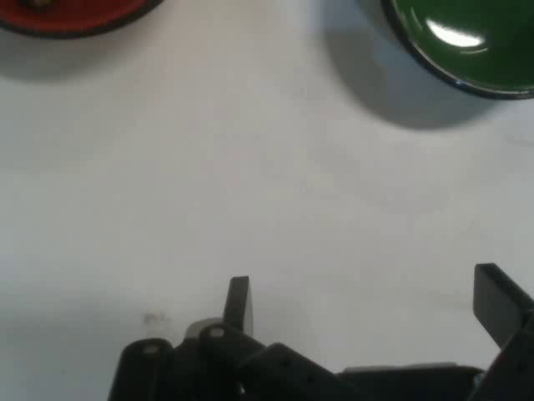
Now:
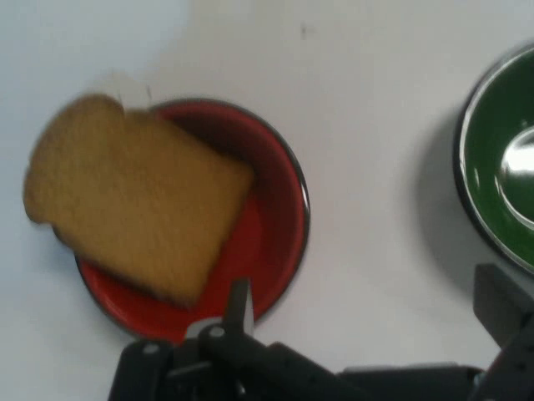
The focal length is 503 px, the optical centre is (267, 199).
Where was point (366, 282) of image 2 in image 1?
[249, 58]
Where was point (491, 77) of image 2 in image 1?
out of view
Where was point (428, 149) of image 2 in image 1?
out of view
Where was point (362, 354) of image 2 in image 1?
[224, 131]
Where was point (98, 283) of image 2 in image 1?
out of view
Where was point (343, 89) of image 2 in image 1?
out of view
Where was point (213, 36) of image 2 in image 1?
out of view
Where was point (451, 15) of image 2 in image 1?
out of view
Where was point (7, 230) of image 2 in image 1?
out of view
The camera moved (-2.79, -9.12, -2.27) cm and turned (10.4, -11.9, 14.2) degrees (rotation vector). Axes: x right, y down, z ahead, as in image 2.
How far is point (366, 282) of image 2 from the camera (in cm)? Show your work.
In image 1: (249, 58)
Lens distortion: small
Corrected for the turn = (249, 58) rotated by (-10.4, 11.9, -14.2) degrees = (330, 147)
Shift in y = 147 - 282 = -135 px
Pixels from centre = 147 - 199 = -52 px
Depth = (focal length · move down - pixels from centre · move ahead) / shift = (503 · (-9.12) - (-52) · (-2.27)) / (-135) = (-4587.36 - 118.04) / (-135) = -4705.4 / (-135) = 34.9 cm
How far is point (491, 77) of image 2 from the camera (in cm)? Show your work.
In image 1: out of view, so can't triangulate
Estimated depth ≈ 30.0 cm
